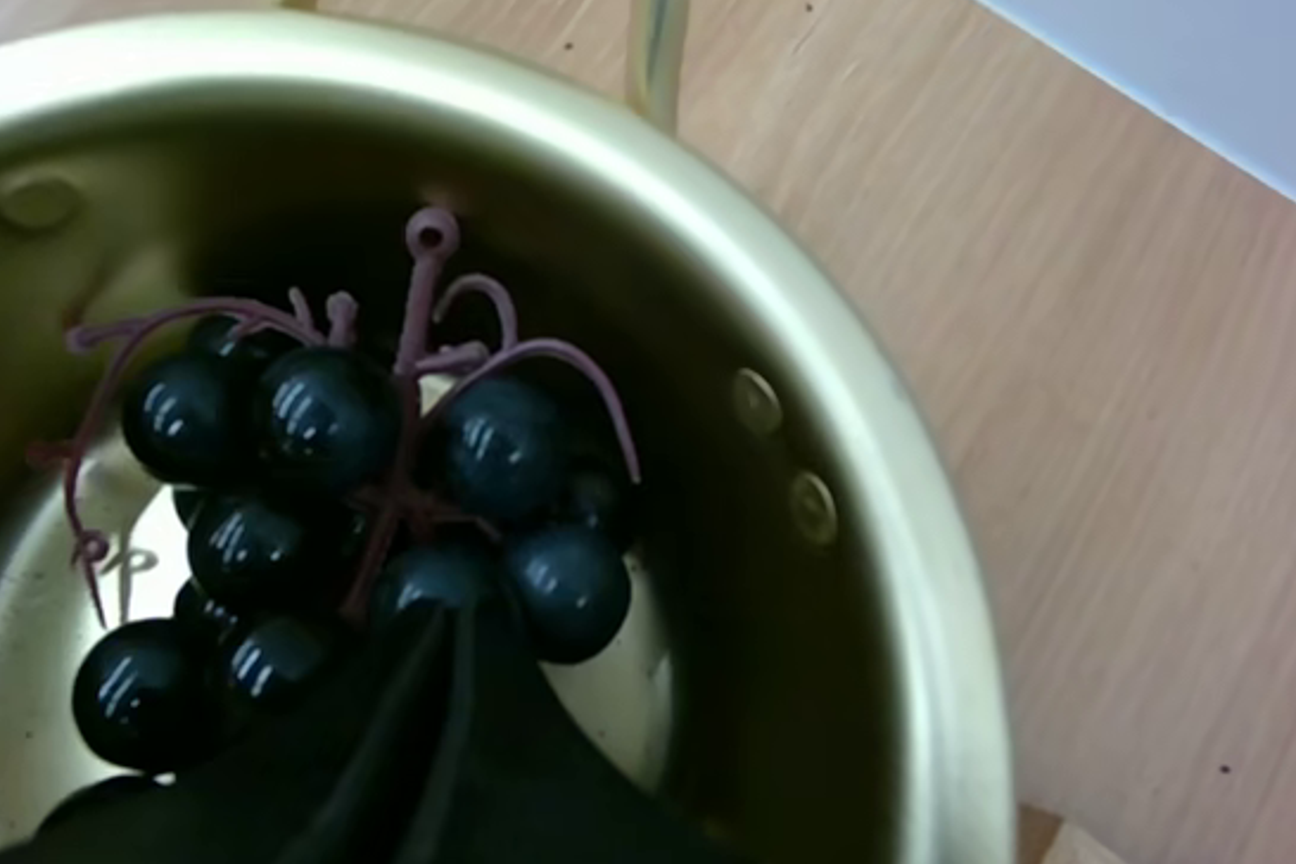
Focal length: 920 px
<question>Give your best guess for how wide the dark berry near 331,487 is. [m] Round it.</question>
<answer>0.02 metres.</answer>
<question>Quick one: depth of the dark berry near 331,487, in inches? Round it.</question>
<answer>5 inches.</answer>
